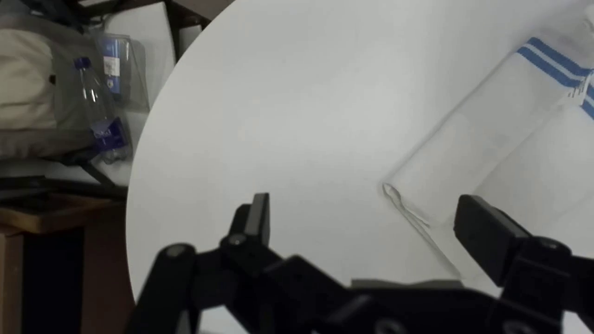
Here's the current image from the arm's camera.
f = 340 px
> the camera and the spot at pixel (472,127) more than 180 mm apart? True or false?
True
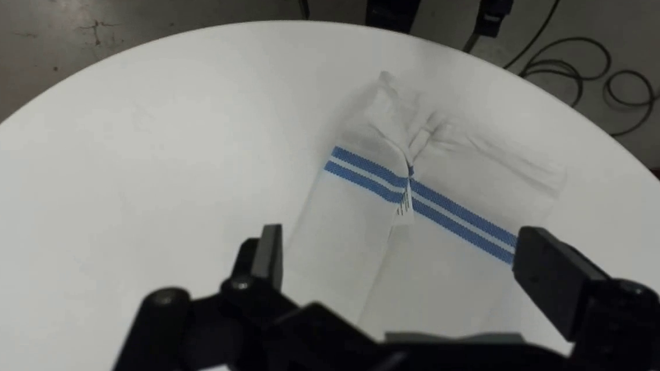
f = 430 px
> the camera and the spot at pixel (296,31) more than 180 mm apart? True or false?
True
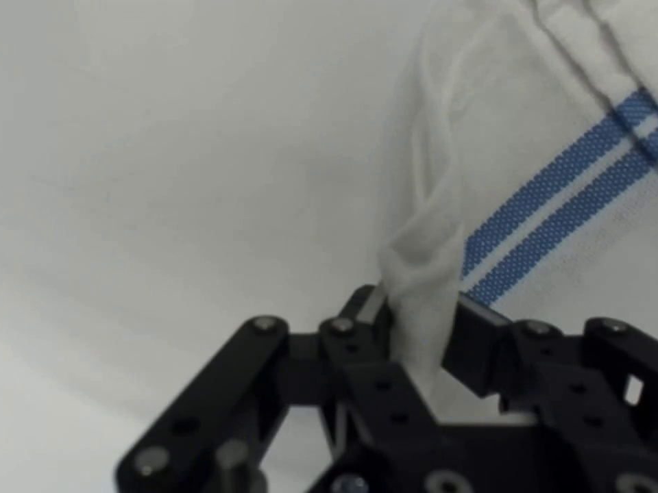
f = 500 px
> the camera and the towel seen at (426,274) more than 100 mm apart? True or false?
True
